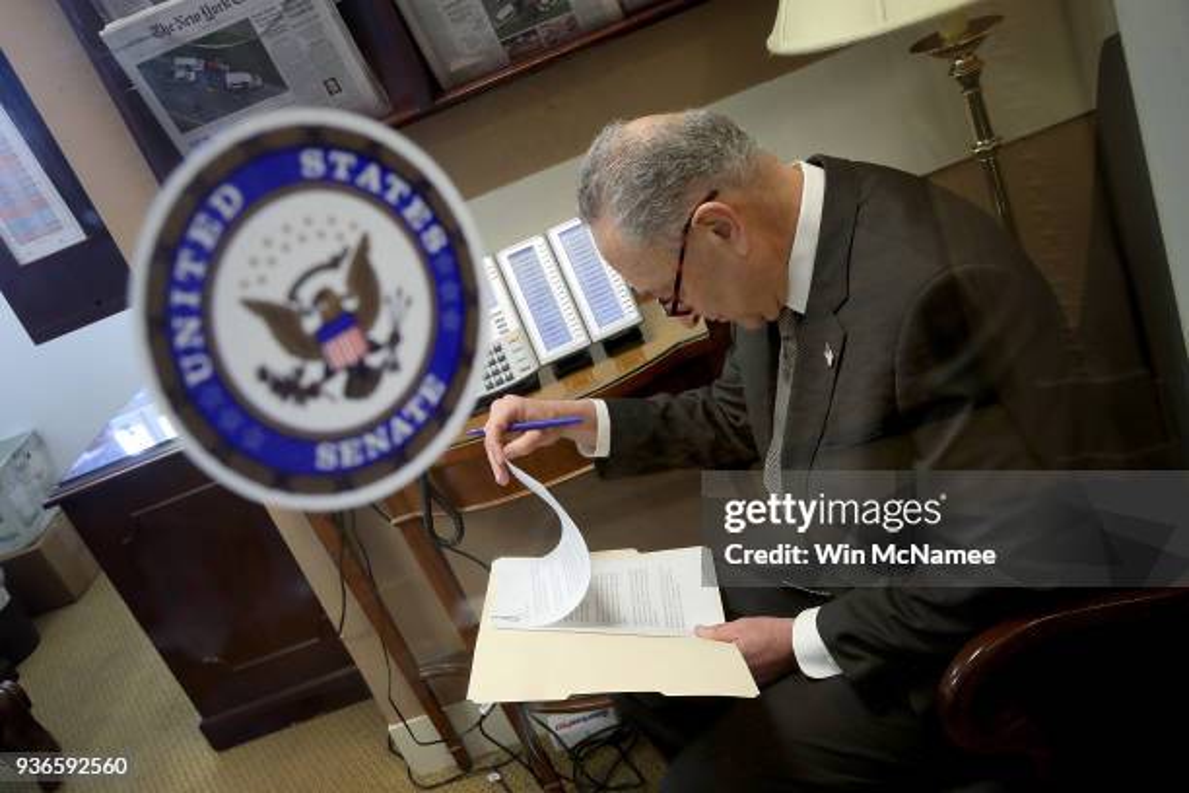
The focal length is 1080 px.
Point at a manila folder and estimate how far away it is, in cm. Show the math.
Pixel: (599, 663)
Edge pixels: (475, 659), (747, 667)
Apparent size = √((747 - 475)² + (667 - 659)²) = 272 px
Real size ≈ 26.7 cm
Depth = focal length · real size / apparent size = 1080 · 26.7 / 272 = 106.0 cm
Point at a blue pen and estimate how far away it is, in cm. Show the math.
Pixel: (535, 424)
Edge pixels: (467, 432), (581, 418)
Apparent size = √((581 - 467)² + (432 - 418)²) = 115 px
Real size ≈ 12.6 cm
Depth = focal length · real size / apparent size = 1080 · 12.6 / 115 = 118.3 cm
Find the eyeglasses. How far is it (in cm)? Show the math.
Pixel: (677, 280)
Edge pixels: (669, 315), (710, 191)
Apparent size = √((710 - 669)² + (315 - 191)²) = 131 px
Real size ≈ 13.5 cm
Depth = focal length · real size / apparent size = 1080 · 13.5 / 131 = 111.3 cm
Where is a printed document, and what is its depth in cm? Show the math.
Pixel: (601, 587)
Edge pixels: (492, 574), (721, 603)
Apparent size = √((721 - 492)² + (603 - 574)²) = 231 px
Real size ≈ 24.7 cm
Depth = focal length · real size / apparent size = 1080 · 24.7 / 231 = 115.5 cm
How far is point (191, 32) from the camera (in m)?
0.62
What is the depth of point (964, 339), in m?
0.95
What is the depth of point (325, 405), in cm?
55.5
